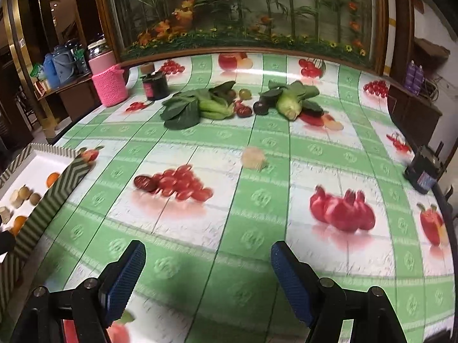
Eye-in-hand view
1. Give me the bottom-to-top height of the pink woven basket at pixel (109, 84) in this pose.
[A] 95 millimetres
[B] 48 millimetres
A
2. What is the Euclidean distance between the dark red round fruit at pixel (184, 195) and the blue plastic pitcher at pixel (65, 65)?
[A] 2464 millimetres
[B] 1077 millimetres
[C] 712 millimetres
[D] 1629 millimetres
D
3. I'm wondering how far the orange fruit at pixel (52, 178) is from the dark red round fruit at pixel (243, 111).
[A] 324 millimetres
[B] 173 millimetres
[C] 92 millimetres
A
